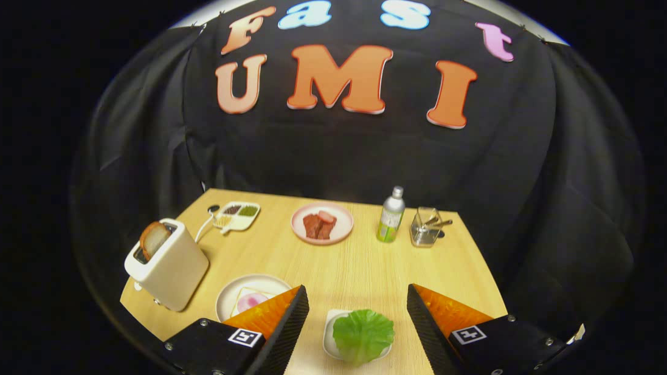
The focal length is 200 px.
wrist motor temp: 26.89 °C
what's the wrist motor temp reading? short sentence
The wrist motor temp reads 26.89 °C.
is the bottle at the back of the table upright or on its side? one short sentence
The bottle is standing upright.
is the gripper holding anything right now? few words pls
nothing, jaws are empty
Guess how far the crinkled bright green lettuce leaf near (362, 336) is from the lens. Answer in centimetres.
25.0
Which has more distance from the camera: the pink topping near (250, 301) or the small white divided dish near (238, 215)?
small white divided dish
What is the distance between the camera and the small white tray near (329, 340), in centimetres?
27.4
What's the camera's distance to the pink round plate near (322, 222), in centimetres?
60.5
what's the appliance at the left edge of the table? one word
Toaster
